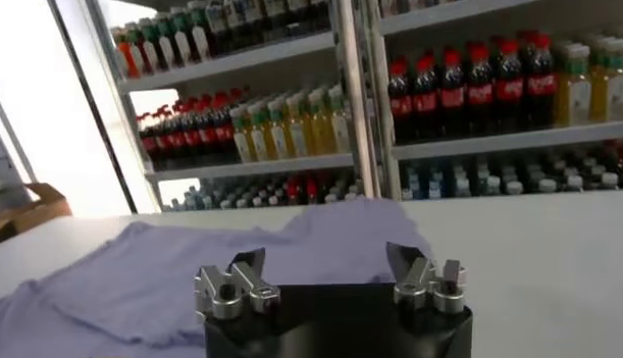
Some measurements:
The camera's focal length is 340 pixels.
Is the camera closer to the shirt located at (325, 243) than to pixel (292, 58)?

yes

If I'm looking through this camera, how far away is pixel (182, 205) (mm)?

1418 mm

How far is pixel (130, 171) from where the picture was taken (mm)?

2298 mm

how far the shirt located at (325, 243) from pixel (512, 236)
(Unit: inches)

8.7 in

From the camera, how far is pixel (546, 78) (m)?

0.829 m

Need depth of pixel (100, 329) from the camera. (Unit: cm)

37.3 cm

